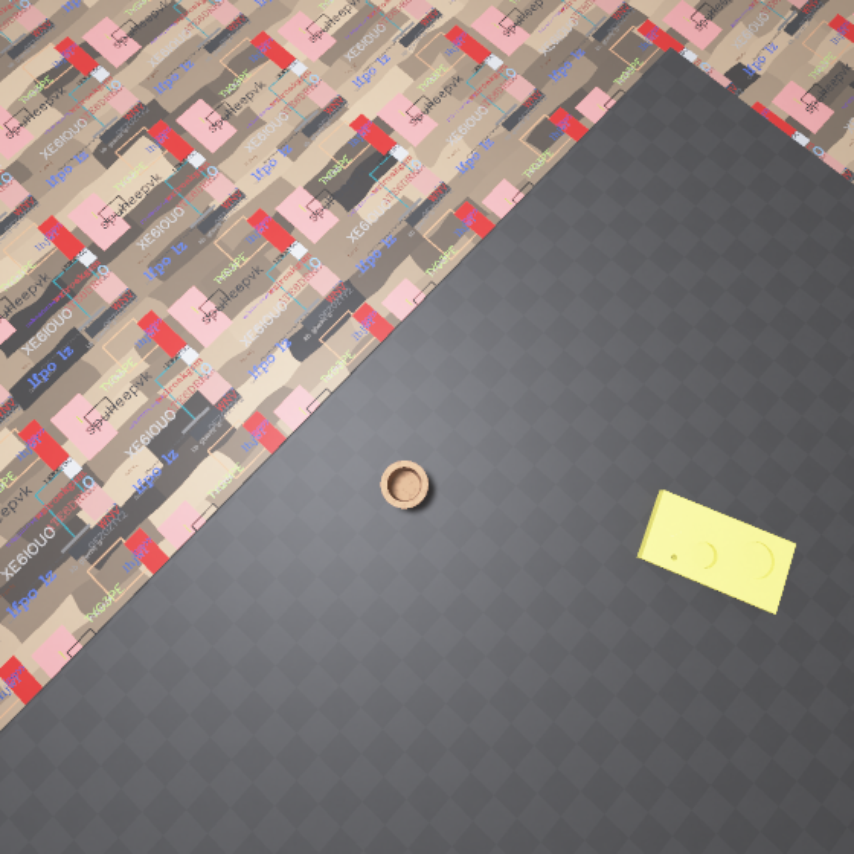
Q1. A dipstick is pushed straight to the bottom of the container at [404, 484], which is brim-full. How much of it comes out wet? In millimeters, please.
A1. 21 millimeters

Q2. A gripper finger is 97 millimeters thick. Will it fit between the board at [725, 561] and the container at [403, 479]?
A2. Yes

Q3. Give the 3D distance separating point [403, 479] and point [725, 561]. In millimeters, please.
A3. 246 millimeters

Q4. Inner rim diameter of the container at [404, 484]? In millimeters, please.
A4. 25 millimeters

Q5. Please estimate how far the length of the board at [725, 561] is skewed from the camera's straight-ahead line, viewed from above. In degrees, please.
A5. 69°

